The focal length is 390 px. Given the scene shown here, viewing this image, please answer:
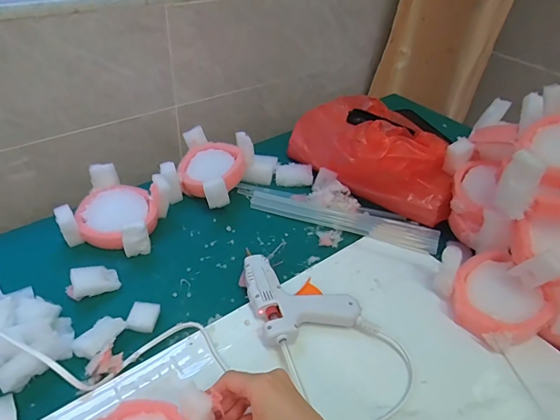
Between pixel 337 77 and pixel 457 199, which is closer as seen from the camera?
pixel 457 199

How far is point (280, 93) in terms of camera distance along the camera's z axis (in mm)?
859

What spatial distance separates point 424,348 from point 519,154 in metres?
0.22

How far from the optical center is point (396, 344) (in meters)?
0.41

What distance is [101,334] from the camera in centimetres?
39.5

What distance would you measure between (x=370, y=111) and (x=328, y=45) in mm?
307

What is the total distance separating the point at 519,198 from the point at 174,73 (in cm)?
55.7

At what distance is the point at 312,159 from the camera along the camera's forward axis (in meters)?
0.61

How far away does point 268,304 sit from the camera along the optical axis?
0.42 metres

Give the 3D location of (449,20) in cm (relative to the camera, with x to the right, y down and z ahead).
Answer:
(39.1, -43.7, 90.0)

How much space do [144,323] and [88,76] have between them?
0.40 meters

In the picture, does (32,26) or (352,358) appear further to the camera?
(32,26)

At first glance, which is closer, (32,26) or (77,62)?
(32,26)

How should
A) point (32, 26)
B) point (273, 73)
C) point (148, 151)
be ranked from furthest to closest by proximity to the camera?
point (273, 73), point (148, 151), point (32, 26)

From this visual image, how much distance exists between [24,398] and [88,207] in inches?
9.46

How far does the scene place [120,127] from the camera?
67.0cm

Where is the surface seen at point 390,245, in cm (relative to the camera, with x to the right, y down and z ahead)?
(15.2, 4.8, 53.3)

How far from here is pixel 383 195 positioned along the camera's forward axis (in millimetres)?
572

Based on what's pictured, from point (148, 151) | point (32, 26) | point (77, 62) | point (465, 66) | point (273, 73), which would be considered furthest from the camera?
point (465, 66)

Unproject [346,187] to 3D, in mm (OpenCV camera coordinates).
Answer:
(102, -35, 594)

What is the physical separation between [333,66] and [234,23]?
0.32m

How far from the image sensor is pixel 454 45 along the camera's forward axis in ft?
3.01

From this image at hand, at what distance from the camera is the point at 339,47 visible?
2.958 ft
